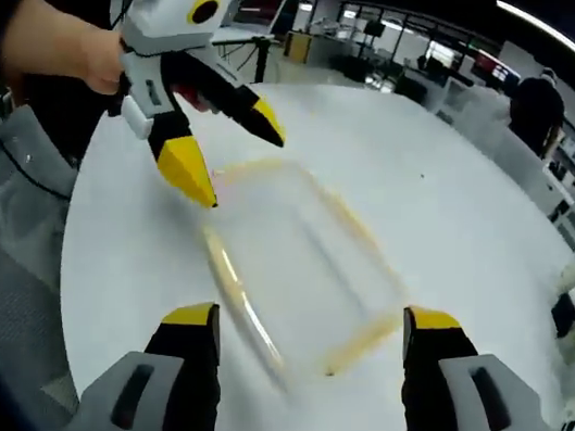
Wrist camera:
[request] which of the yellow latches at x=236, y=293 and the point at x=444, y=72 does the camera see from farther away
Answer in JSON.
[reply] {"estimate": "point at x=444, y=72"}
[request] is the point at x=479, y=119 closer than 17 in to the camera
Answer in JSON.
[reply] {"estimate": false}
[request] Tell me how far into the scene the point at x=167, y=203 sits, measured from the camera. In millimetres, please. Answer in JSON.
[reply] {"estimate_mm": 255}
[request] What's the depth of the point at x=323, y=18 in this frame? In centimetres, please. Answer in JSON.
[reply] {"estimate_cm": 390.2}
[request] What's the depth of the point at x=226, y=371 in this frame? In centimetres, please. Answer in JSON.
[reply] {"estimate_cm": 14.9}
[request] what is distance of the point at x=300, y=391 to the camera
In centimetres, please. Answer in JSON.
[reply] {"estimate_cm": 14.5}
